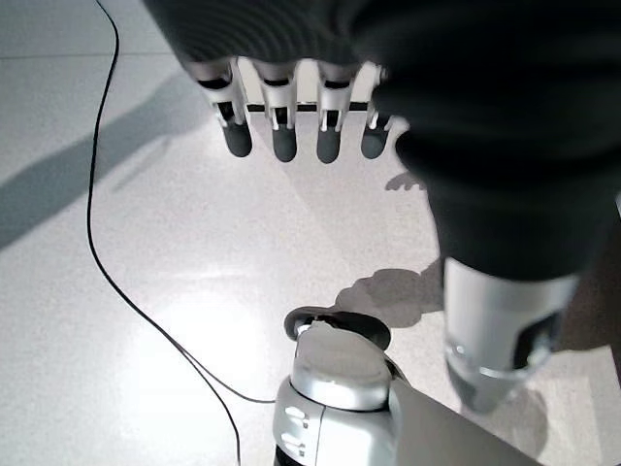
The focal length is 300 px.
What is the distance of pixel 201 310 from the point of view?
22.32 inches

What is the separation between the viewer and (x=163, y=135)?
657mm

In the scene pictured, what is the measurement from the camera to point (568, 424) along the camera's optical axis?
523 millimetres

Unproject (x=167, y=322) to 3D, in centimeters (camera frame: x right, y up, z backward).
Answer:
(-26.2, -12.2, -56.2)

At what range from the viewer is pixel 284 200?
0.619 m

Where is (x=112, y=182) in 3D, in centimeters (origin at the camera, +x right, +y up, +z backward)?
(-41.0, 16.1, -63.1)

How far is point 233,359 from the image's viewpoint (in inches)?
21.55

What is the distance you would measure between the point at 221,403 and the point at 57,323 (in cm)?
34.9

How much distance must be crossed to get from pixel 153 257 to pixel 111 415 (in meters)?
0.288

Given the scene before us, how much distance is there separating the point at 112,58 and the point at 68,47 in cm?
12.1

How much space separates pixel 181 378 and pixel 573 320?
0.736 m

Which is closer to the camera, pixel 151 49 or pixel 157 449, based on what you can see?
pixel 157 449

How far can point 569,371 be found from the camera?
21.38 inches

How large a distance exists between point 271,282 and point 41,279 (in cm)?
45.2

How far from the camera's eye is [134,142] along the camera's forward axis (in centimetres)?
65.4

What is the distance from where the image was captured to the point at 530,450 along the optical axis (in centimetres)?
51.9

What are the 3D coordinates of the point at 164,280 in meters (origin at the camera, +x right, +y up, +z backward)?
(-0.276, -0.043, -0.580)

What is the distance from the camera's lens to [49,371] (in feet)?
1.794

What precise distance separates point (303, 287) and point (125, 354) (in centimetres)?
34.9
